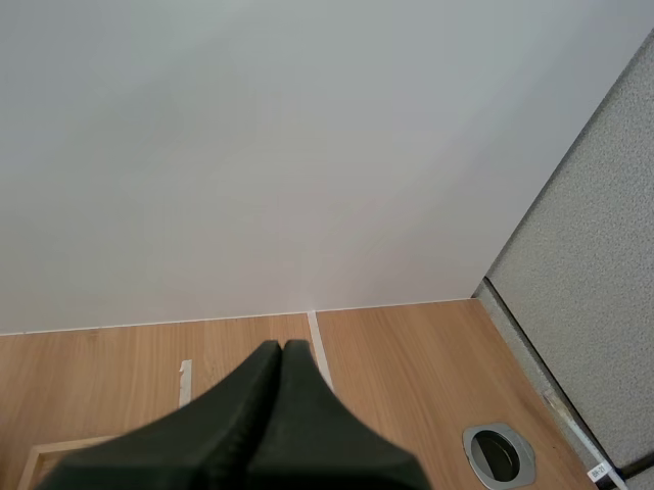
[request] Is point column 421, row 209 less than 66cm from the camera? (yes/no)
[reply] yes
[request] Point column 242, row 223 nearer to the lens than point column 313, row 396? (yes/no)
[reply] no
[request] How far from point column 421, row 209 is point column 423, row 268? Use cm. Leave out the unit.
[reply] 11.4
